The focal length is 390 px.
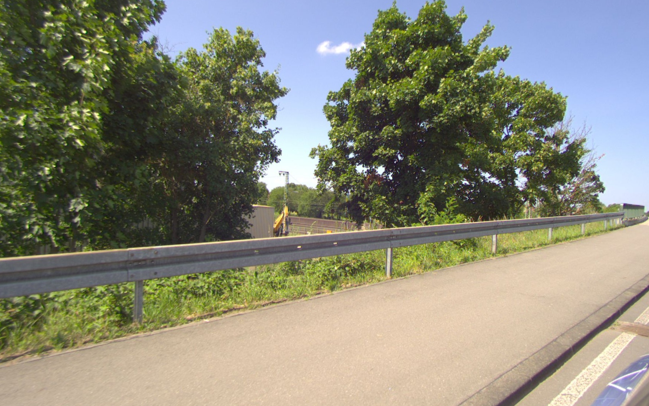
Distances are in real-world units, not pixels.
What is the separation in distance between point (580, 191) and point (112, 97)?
98.4ft

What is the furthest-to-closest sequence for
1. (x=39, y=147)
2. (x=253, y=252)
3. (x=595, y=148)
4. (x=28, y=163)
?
(x=253, y=252), (x=595, y=148), (x=39, y=147), (x=28, y=163)

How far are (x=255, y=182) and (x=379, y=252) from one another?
314cm

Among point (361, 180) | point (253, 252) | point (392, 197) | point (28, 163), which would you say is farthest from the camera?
point (253, 252)

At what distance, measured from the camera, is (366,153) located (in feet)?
57.0

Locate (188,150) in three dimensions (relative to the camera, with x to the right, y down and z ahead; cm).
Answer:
(-264, -98, 737)

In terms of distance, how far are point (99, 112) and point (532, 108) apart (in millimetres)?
21677

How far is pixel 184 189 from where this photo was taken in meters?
9.56

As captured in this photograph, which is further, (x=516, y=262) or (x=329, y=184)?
(x=329, y=184)

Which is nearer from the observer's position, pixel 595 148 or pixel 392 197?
pixel 392 197

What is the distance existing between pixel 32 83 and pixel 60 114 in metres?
0.80

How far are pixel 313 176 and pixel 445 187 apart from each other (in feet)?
19.0

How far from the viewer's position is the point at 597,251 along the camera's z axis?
9.85 meters

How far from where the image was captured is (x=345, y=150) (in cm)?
1742

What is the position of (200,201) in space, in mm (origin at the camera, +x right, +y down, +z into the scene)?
(-3038, -45, 9342)

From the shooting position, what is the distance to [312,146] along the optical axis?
16.7 metres

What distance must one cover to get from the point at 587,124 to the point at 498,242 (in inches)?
919

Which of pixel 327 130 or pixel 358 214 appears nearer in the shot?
pixel 327 130

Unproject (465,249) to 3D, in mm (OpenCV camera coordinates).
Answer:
(3218, 1023, 8941)

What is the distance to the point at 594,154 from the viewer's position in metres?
26.8

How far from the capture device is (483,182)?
848 inches

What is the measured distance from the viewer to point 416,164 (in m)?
15.7

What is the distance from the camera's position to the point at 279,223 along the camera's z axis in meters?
58.0
